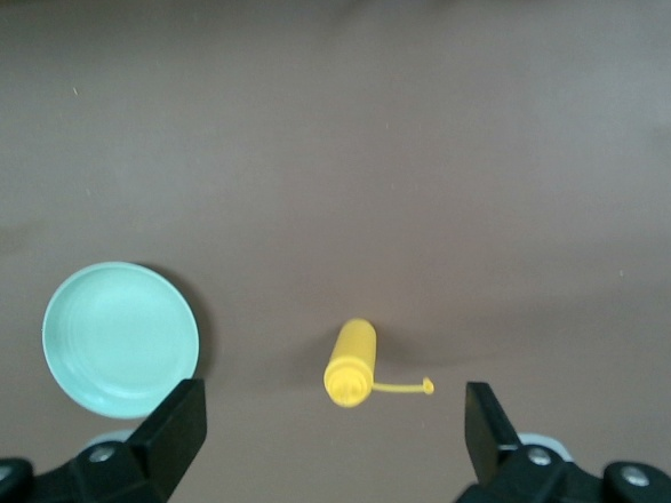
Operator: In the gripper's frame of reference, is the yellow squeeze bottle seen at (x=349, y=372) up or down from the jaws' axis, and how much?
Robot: In the end effector's frame, the vertical correction needed to align with the yellow squeeze bottle seen at (x=349, y=372) is 4 inches down.
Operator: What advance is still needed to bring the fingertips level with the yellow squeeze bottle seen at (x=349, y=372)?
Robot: The approach depth from the fingertips to the yellow squeeze bottle seen at (x=349, y=372) is about 10 inches.
